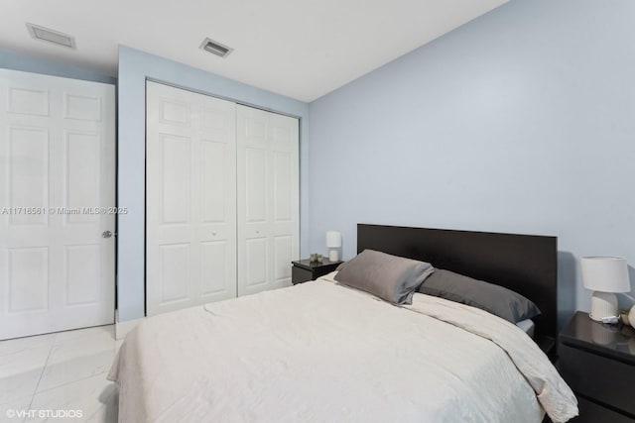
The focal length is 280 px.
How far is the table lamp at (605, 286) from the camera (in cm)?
141.7
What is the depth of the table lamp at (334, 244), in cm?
319.7
